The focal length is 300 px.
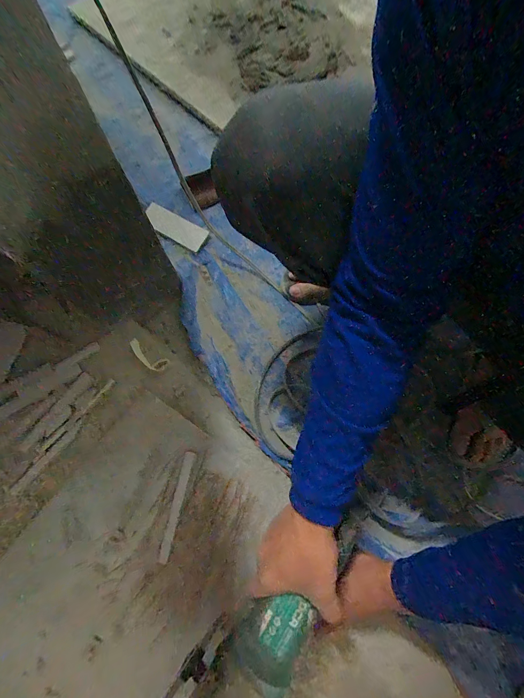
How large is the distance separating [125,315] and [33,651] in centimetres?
48.4

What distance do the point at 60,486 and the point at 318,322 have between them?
514 mm

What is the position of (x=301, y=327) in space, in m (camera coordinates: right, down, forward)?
(0.078, -0.042, 0.596)

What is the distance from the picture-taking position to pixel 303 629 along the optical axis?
1.036 feet

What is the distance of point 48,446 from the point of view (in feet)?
1.564

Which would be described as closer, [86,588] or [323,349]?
[86,588]

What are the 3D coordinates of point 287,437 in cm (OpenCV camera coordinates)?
(4.5, 15.7, 53.4)

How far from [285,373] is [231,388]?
10.6cm

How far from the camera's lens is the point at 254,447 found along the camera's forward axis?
1.622 feet

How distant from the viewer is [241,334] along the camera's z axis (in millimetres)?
594

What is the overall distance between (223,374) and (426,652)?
0.500m

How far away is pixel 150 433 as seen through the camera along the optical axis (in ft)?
1.566

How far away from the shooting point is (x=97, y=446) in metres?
0.476

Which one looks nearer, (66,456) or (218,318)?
(66,456)

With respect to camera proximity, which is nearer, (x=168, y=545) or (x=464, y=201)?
(x=464, y=201)

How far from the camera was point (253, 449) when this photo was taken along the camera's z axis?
1.611 ft

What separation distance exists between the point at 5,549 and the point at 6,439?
0.156 meters

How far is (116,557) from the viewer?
16.72 inches

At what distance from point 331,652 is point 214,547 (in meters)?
0.216

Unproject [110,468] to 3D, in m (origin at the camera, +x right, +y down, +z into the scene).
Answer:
(-0.233, 0.184, 0.464)

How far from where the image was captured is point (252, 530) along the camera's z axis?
0.436 meters
